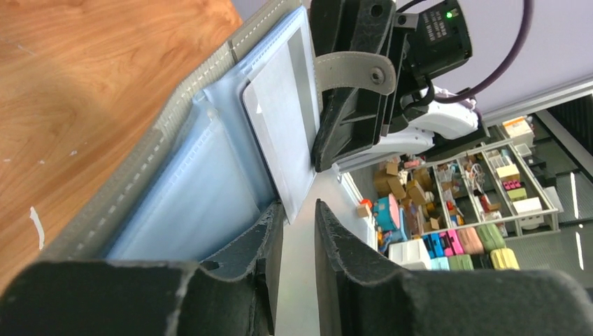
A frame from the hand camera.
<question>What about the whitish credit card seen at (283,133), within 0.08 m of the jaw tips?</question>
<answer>yes</answer>
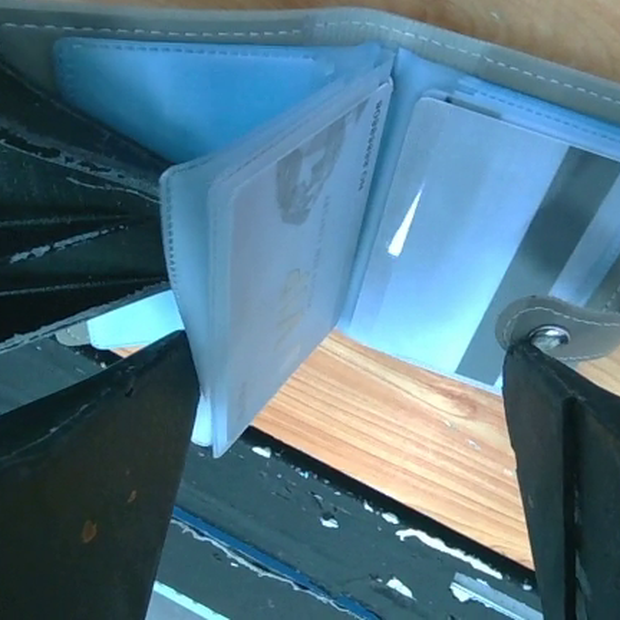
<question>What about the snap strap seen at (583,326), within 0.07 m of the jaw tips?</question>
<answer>yes</answer>
